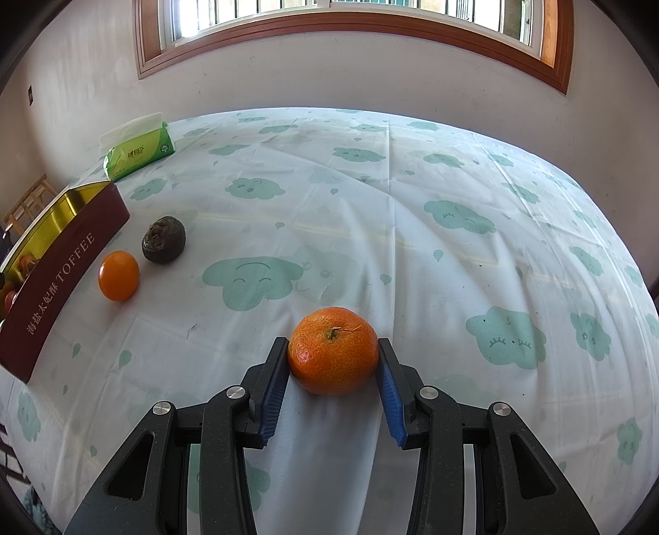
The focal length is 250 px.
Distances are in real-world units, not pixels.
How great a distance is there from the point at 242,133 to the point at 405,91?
1.630ft

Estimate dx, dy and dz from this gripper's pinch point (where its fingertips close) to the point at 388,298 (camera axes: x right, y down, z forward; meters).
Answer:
(0.034, -0.025, 0.020)

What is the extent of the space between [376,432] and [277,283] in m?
0.104

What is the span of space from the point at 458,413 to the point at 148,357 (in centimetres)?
16.2

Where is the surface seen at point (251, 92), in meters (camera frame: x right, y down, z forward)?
(-0.255, -0.604, 0.633)

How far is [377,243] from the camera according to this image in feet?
0.593

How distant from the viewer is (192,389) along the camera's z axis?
0.112 meters

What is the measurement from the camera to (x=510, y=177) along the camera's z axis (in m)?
0.287

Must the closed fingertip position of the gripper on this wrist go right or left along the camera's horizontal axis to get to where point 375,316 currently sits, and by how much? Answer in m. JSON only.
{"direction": "right", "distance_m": 0.025}

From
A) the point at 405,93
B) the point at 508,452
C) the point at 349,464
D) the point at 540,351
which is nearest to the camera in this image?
the point at 508,452

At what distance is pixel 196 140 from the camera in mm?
370

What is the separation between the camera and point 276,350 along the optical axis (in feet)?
0.348

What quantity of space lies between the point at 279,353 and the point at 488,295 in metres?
0.139

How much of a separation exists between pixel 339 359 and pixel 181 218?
0.675 feet

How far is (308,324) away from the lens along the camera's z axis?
108 mm

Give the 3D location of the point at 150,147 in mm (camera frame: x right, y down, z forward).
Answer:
(-302, -220, 304)

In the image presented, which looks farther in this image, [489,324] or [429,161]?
[429,161]

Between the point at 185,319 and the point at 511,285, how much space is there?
0.227 m

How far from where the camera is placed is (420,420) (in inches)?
2.66

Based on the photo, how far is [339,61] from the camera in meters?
0.527

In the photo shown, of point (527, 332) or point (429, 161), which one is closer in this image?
point (527, 332)

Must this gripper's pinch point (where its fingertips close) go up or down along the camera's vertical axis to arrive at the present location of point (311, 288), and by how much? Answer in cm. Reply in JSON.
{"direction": "up", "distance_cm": 3.1}

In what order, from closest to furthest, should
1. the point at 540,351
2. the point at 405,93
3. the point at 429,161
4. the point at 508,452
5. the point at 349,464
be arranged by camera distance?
the point at 508,452 < the point at 349,464 < the point at 540,351 < the point at 429,161 < the point at 405,93

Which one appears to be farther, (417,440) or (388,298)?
(388,298)

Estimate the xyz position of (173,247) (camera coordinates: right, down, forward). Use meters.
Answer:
(-0.119, -0.024, 0.166)

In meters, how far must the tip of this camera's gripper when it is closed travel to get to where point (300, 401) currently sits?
0.033

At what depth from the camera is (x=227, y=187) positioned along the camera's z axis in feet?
0.790
